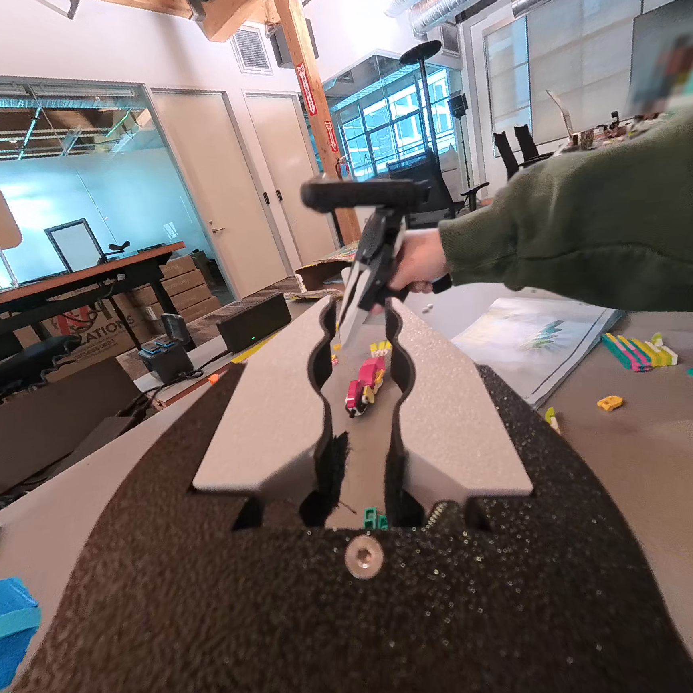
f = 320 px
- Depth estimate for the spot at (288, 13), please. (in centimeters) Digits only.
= 297.9
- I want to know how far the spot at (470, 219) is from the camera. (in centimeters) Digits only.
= 29.2
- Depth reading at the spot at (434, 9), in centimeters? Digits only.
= 413.3
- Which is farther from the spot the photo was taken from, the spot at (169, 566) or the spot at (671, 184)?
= spot at (671, 184)
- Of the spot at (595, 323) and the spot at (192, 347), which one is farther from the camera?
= spot at (192, 347)
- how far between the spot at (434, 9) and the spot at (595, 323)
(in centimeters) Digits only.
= 604.3
